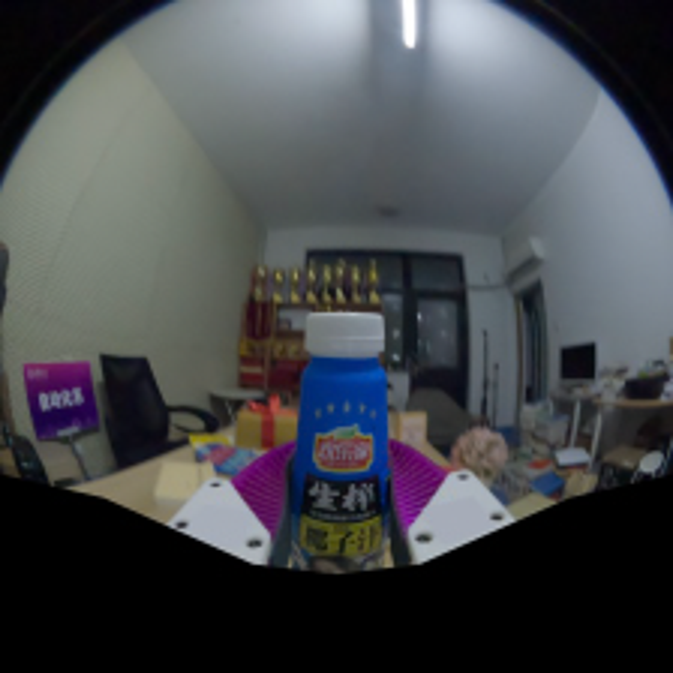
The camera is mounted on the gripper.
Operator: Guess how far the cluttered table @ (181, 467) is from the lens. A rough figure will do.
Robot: 0.43 m
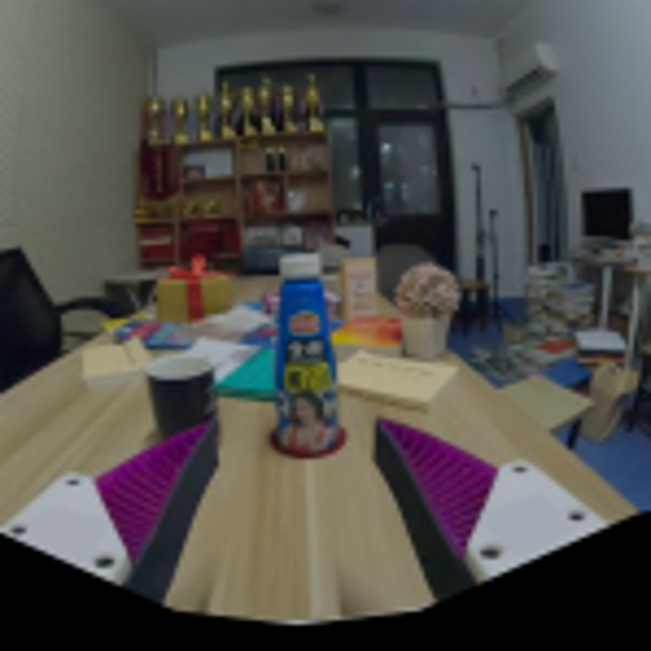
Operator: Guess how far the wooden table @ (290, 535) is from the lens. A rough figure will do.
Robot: 0.29 m
